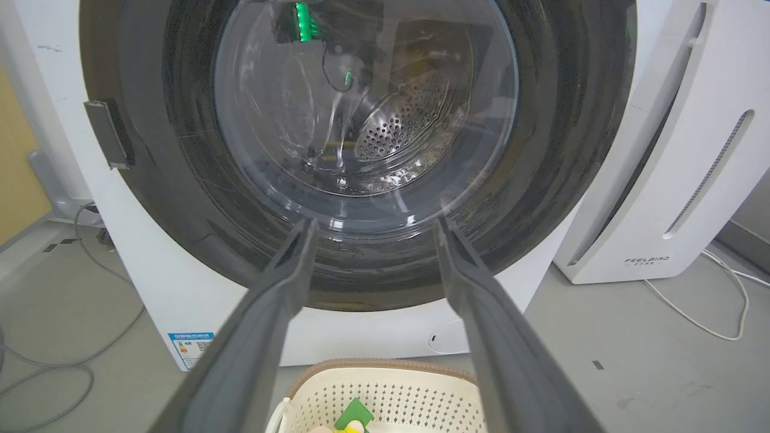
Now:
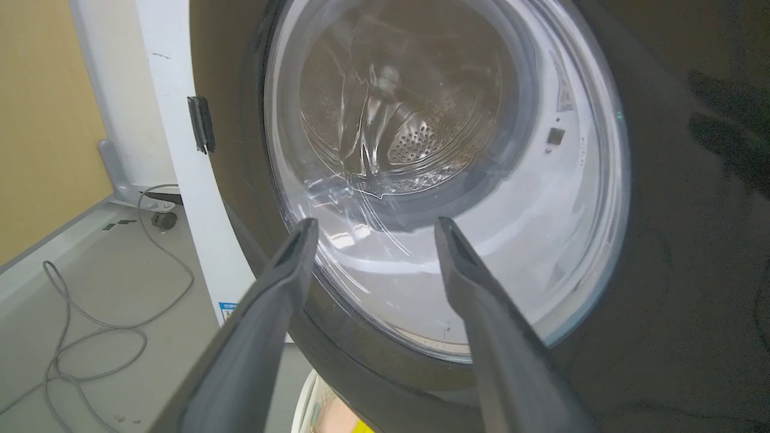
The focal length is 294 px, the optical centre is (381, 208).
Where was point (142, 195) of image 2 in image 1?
[82, 210]
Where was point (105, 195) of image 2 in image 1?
[42, 213]
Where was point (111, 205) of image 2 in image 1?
[51, 224]
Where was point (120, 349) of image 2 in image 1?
[62, 391]
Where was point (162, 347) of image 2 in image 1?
[111, 385]
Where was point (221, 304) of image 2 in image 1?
[171, 335]
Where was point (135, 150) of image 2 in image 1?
[72, 160]
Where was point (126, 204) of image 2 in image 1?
[67, 221]
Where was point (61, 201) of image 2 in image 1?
out of view
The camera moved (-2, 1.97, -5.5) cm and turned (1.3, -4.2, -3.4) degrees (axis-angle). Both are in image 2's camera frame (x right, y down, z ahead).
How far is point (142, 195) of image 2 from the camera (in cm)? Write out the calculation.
In image 1: (82, 210)
Lens distortion: too large to triangulate
Estimated depth ≈ 93.4 cm
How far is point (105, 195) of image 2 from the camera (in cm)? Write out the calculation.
In image 1: (42, 213)
Lens distortion: too large to triangulate
Estimated depth ≈ 88.0 cm
